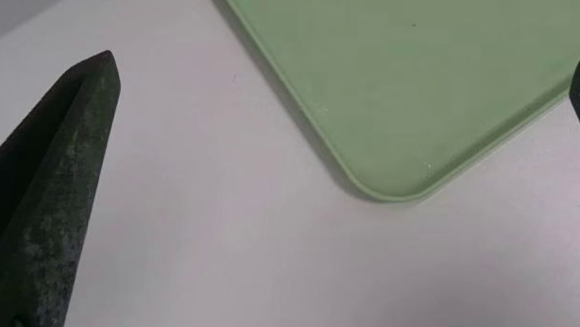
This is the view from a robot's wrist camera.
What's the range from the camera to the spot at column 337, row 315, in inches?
13.9

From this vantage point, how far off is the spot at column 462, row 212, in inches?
14.1

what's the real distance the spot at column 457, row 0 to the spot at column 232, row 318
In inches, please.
9.2

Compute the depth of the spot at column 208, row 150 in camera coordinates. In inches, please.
14.5

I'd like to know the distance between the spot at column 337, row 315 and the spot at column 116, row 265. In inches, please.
5.1

